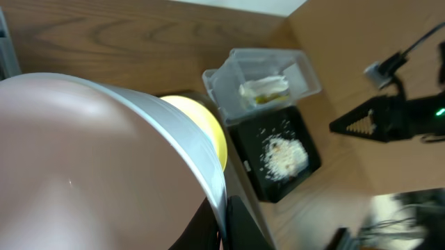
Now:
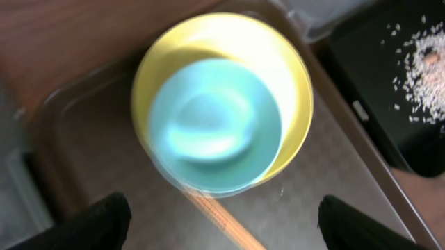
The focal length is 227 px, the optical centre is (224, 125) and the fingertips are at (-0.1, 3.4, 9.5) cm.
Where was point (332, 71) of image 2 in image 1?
[236, 143]
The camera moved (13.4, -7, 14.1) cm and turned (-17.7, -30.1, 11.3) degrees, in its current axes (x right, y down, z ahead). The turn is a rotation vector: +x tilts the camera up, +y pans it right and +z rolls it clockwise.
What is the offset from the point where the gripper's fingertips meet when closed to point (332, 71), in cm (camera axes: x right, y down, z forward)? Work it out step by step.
Same point in image 1: (236, 143)
Lens distortion: small
Corrected for the turn = (236, 143) rotated by (17.7, 30.1, -11.3) degrees = (371, 50)
Parallax in x = 371 - 332 = 39 px
Pixels from centre = 371 - 224 = 147 px
Depth = (focal length * move right - pixels from centre * move ahead) / parallax = (227 * 13.4 - 147 * 14.1) / 39 = (3041.8 - 2072.7) / 39 = 969.1 / 39 = 24.8 cm
Right of the camera ~ 12.0 cm
Down from the camera ~ -6.0 cm
Offset = (right, down, depth) - fingertips = (12.0, -6.0, 24.8) - (-0.1, 3.4, 9.5) = (12.1, -9.4, 15.3) cm
If I closed now, would that point be between the fingertips? no
